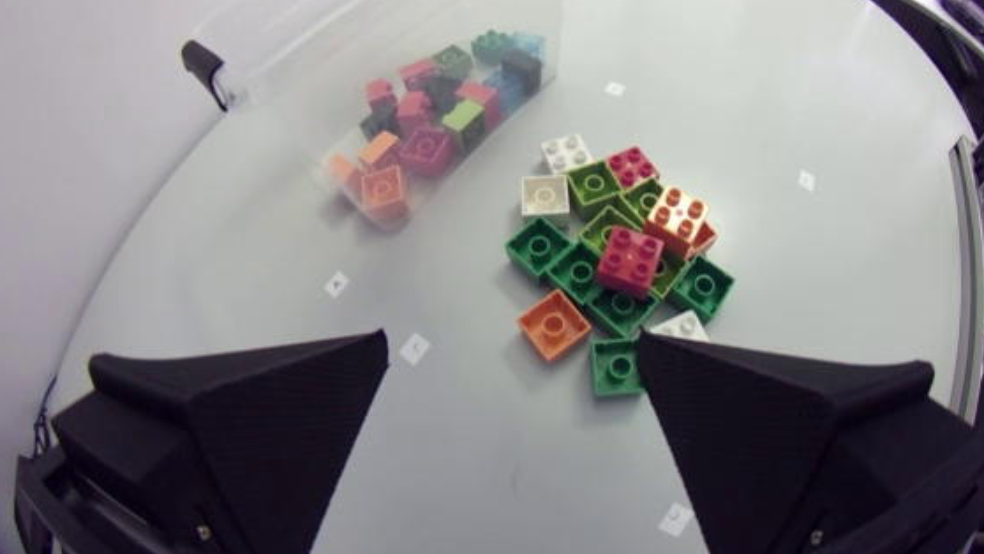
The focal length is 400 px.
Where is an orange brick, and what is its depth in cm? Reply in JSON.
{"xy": [554, 325], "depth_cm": 23.2}
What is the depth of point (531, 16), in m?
0.273
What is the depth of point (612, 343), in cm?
21.5
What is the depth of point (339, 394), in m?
0.074
